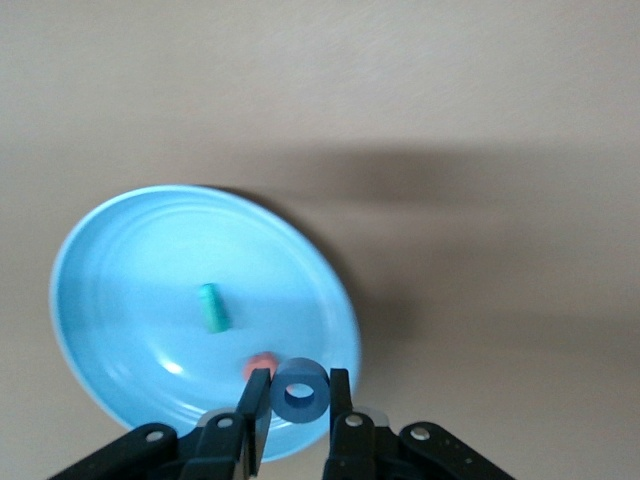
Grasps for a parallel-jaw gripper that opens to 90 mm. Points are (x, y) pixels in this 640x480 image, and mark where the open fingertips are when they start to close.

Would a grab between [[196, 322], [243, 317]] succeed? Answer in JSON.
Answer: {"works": true}

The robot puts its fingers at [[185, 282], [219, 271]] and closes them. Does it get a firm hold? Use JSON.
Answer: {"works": false, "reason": "slips"}

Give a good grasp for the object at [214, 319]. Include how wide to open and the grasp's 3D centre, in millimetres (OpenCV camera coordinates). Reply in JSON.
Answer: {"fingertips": [[193, 311], [236, 304]], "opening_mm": 31, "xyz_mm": [-70, 41, 252]}

